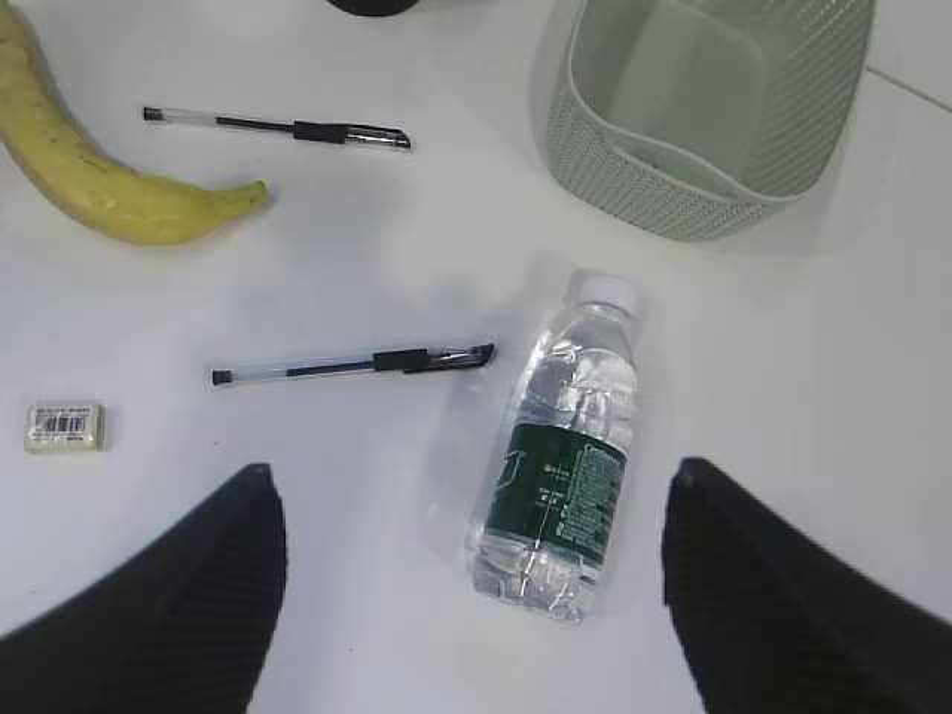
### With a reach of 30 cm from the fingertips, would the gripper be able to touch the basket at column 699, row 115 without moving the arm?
No.

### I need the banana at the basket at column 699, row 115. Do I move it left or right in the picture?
Right.

